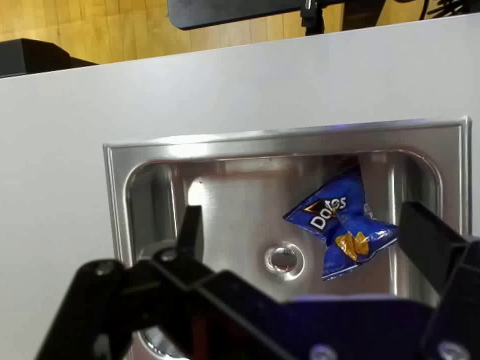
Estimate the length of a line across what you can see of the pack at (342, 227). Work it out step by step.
Physical span: about 12.0 cm
Endpoints: (318, 188), (365, 262)
Apparent span = sqrt((365 - 318)^2 + (262 - 188)^2) = 88 px
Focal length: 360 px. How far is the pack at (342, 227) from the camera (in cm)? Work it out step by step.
Depth = focal length * physical span / apparent span = 360 * 12.0 / 88 = 49.1 cm
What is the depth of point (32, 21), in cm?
178.5
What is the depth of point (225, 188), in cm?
61.3
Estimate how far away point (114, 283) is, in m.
0.102
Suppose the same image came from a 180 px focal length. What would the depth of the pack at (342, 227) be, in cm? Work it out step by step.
Depth = focal length * physical span / apparent span = 180 * 12.0 / 88 = 24.5 cm
